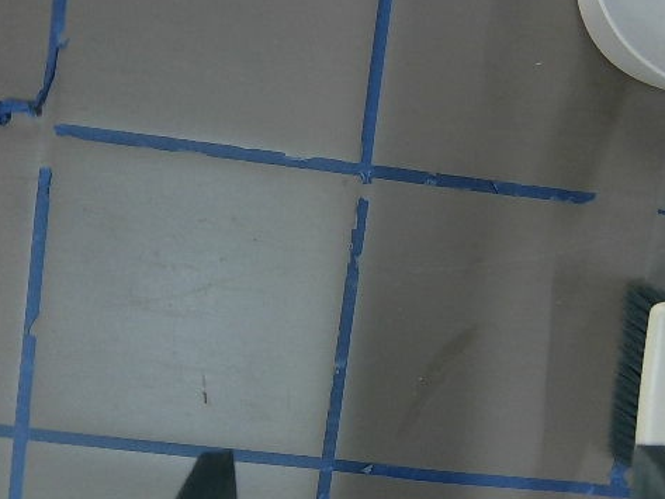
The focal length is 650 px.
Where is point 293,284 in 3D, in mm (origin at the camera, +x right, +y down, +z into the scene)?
(-31, 28, 517)

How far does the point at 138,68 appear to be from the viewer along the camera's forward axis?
0.499 m

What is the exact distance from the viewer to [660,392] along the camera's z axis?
1.530ft

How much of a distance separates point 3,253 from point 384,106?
1.025 ft

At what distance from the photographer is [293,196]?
509 mm

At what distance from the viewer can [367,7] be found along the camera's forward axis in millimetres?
491

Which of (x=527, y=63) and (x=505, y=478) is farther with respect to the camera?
(x=505, y=478)

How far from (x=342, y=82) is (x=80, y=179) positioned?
0.696ft

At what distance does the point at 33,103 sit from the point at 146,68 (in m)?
0.089

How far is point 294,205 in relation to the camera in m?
0.510

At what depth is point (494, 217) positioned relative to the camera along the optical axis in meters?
0.509

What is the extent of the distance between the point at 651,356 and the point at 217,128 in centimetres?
36.7

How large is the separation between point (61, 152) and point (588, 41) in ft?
1.360

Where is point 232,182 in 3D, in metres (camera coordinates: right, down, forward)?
(-0.077, -0.052, 0.508)

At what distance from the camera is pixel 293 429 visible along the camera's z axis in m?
0.531

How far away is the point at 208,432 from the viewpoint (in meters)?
0.532

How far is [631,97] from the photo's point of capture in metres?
0.498

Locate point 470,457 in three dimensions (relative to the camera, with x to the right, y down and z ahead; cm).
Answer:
(11.3, 17.0, 53.2)

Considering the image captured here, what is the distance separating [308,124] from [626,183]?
257mm
